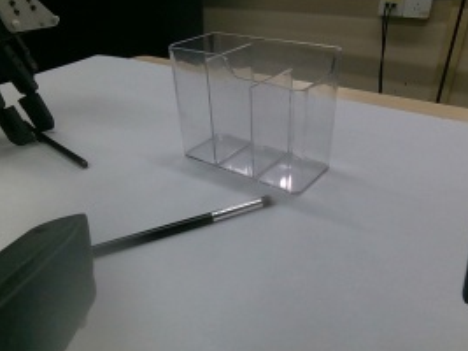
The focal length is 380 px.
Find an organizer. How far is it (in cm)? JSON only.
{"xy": [258, 111], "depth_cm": 28.0}
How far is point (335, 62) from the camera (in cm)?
27.4
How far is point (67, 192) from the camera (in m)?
0.318
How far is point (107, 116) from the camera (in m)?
0.454
